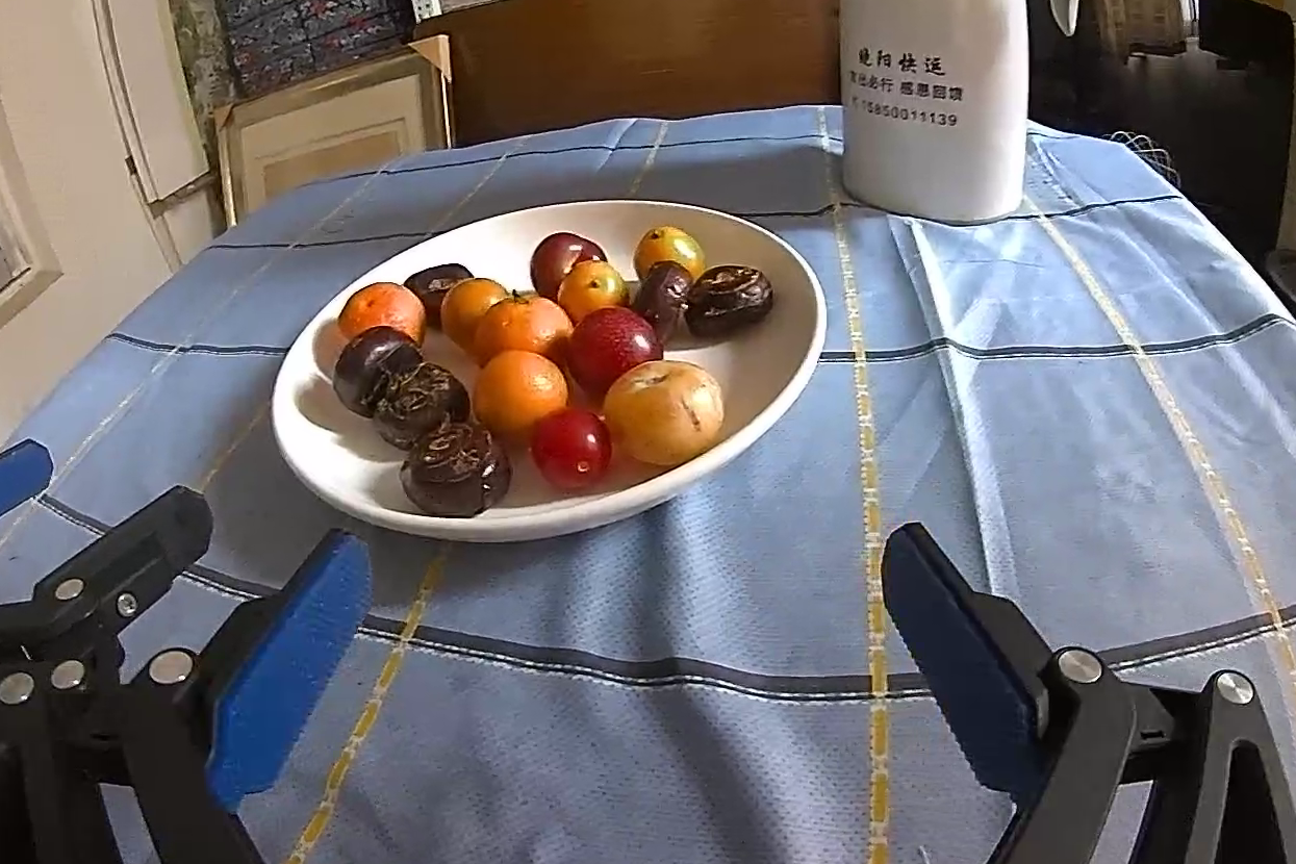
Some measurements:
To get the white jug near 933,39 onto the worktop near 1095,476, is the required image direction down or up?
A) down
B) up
A)
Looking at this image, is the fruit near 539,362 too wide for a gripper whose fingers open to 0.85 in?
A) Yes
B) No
A)
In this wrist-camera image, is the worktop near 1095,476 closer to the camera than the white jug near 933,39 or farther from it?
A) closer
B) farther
A)
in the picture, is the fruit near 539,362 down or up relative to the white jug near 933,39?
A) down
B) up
A)
